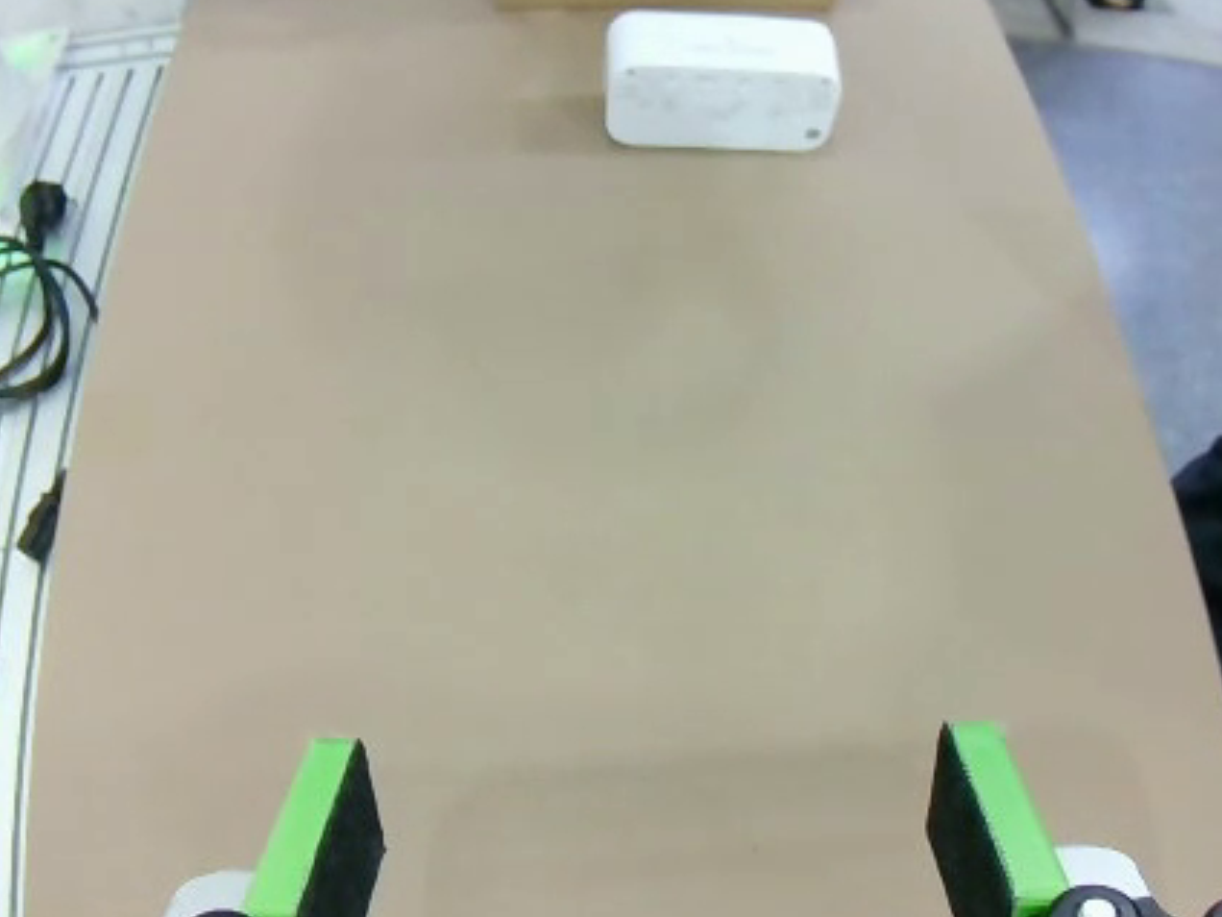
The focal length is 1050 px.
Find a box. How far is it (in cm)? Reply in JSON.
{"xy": [719, 79], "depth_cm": 57.3}
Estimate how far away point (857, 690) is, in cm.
47.4
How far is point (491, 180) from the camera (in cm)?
60.5
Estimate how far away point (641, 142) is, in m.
0.620
